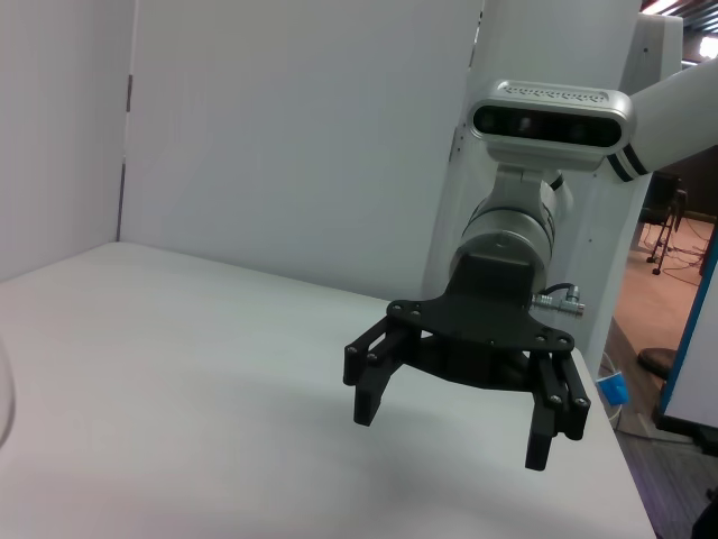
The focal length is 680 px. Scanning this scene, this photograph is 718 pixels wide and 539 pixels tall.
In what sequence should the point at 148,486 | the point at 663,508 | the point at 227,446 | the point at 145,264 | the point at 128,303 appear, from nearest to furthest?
1. the point at 148,486
2. the point at 227,446
3. the point at 128,303
4. the point at 145,264
5. the point at 663,508

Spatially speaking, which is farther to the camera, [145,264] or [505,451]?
[145,264]

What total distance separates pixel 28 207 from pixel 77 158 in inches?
3.55

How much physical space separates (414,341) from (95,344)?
1.136 ft

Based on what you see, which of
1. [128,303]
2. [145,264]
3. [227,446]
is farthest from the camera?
[145,264]

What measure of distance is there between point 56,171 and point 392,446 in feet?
1.53

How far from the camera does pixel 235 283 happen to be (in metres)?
0.80

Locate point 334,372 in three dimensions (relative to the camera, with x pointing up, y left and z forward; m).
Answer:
(-0.088, 0.015, 0.608)

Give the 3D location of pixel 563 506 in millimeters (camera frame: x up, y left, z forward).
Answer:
(-158, -143, 467)

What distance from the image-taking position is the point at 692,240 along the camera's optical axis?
13.781ft

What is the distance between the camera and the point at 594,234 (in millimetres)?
961

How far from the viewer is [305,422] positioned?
1.684 feet

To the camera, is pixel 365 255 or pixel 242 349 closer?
pixel 242 349

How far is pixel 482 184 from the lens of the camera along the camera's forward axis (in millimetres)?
817

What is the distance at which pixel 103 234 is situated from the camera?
84.7cm

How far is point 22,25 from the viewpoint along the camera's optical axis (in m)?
0.62

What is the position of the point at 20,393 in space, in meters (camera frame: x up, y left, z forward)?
(-0.085, 0.234, 0.488)

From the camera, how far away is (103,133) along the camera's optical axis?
0.80m

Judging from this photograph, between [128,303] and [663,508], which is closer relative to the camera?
[128,303]

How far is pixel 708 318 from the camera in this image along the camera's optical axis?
189.1 cm

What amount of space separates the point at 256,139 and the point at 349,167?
11.8cm

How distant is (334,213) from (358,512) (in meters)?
0.47

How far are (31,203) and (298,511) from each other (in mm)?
458
